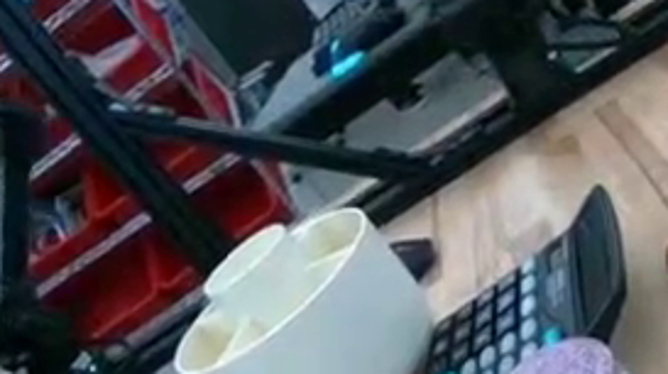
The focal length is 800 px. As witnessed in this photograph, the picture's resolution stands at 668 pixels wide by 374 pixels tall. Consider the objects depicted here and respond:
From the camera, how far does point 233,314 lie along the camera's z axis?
0.524 metres

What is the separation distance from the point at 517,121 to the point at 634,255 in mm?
325

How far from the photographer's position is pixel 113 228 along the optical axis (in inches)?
130.57

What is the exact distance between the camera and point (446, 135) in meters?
0.764

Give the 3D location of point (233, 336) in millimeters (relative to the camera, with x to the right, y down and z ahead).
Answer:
(-64, 97, 517)

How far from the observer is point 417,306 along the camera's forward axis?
1.565 feet

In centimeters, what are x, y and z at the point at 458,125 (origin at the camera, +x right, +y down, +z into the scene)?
(12.1, -5.7, 76.5)

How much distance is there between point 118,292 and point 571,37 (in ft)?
9.480

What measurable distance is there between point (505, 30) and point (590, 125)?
0.159m

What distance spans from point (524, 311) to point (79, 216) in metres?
3.102

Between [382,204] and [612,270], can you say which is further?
[382,204]

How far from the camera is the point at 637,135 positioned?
1.759ft

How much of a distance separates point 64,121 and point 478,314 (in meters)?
0.497

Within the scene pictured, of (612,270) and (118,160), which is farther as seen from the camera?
(118,160)

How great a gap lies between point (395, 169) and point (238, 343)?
0.291m

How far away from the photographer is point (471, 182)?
66.8 centimetres

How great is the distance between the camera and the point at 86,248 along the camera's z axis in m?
3.291

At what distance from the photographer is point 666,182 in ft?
1.503

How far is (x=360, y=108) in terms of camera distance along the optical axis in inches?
48.07

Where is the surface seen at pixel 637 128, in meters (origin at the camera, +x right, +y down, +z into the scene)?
(0.212, -0.041, 0.543)
